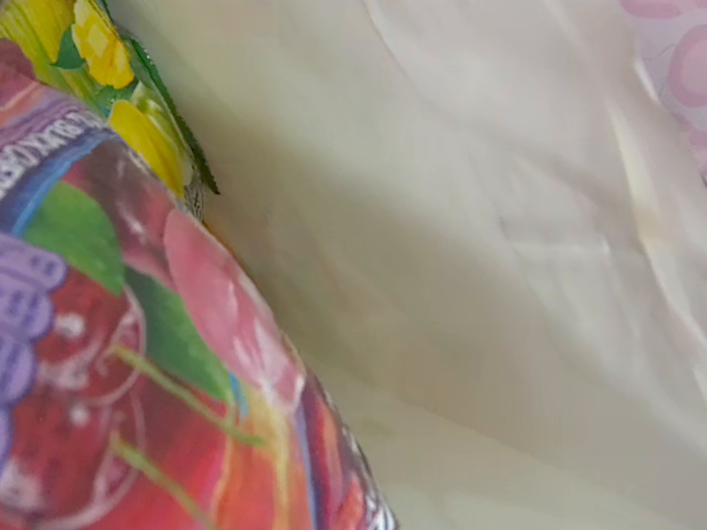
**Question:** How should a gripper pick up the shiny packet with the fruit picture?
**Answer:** Grip it gently by an edge so the thin wrapper isn't crushed or torn.

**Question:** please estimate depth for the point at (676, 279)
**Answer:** ~0.132 metres.

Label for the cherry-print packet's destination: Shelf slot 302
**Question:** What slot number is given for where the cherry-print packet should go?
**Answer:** Slot 302

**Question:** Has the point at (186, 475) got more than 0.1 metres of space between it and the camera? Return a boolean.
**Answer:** False

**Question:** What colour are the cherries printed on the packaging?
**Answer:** The printed cherries are red.

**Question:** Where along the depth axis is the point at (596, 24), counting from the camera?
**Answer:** ~0.117 metres.

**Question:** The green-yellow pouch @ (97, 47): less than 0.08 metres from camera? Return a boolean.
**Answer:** False

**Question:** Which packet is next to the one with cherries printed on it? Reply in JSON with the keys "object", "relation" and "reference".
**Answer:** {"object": "yellow and green packet", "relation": "next to", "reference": "packet with cherries printed on it"}

